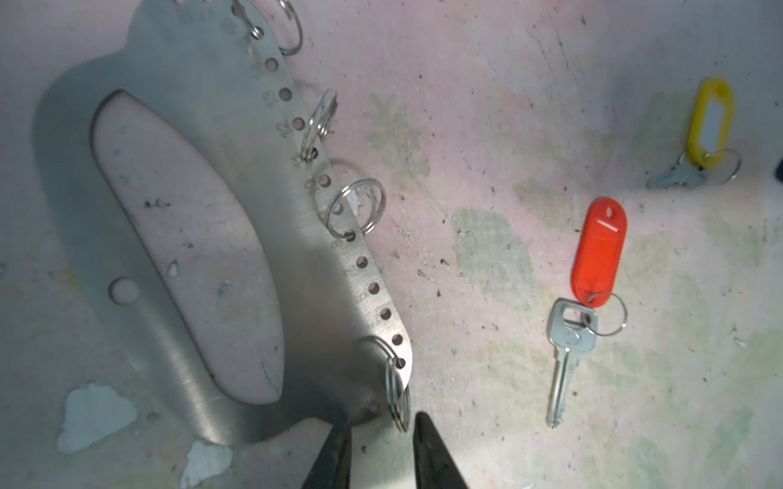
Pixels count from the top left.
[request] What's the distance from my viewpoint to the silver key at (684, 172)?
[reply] Seen from the camera, the silver key at (684, 172) lies at a depth of 14.0 centimetres.
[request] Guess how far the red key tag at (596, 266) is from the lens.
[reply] The camera is separated from the red key tag at (596, 266) by 12.5 centimetres.
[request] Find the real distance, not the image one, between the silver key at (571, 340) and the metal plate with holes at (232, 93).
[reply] Measured point to point, the silver key at (571, 340) and the metal plate with holes at (232, 93) are 16.2 centimetres apart.
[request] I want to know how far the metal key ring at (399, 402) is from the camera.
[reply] The metal key ring at (399, 402) appears at a camera distance of 10.4 centimetres.
